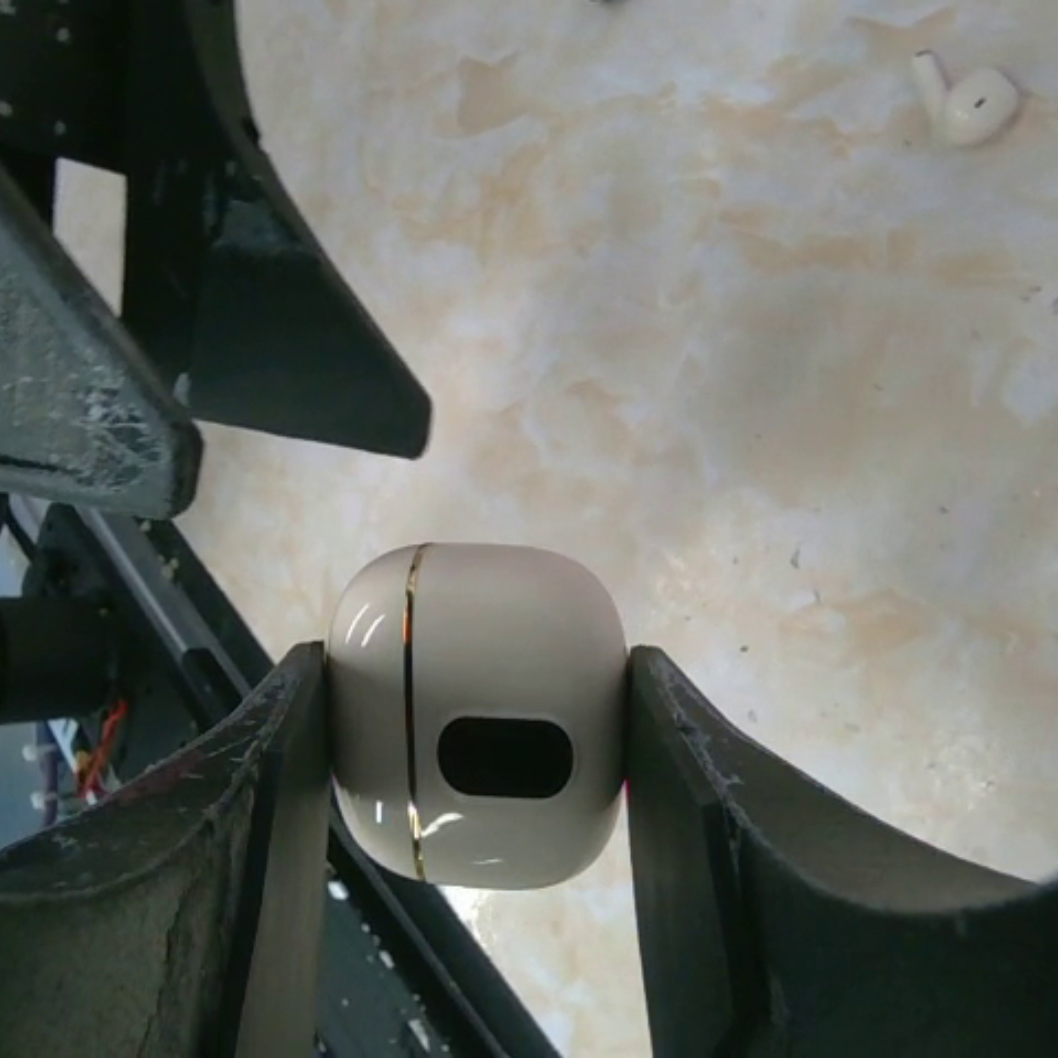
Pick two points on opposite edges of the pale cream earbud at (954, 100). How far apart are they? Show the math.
Actual span ≈ 2.3 cm
Endpoints: (920, 92), (1012, 116)
Span in pixels = √((1012 − 920)² + (116 − 92)²) = 95 px
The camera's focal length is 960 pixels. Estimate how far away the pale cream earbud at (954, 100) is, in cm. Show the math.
Depth = focal length × actual span ÷ span in pixels = 960 × 2.3 ÷ 95 = 23.2 cm
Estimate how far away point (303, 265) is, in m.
0.19
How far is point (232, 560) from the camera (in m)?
0.44
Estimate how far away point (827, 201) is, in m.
0.26
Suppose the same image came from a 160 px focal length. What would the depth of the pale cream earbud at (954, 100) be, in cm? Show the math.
Depth = focal length × actual span ÷ span in pixels = 160 × 2.3 ÷ 95 = 3.9 cm
